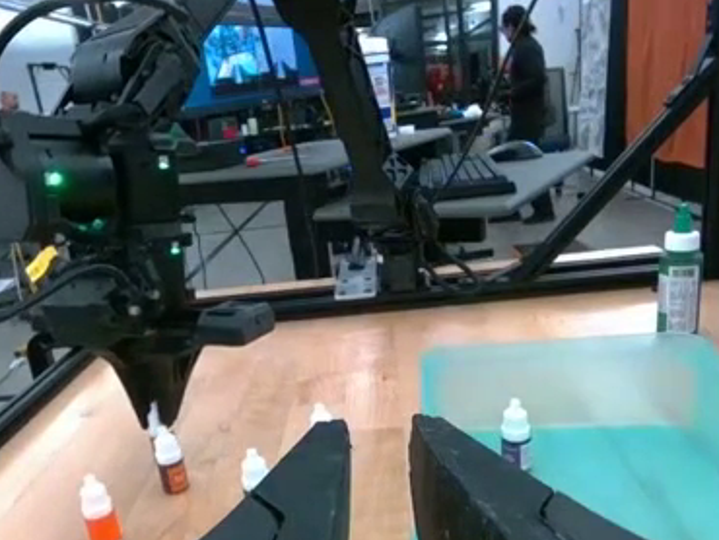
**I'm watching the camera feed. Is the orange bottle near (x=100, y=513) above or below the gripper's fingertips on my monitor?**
Below.

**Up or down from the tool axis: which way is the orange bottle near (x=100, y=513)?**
Down.

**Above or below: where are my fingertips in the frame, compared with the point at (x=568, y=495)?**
Above.

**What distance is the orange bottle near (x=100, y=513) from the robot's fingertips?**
0.325 m.

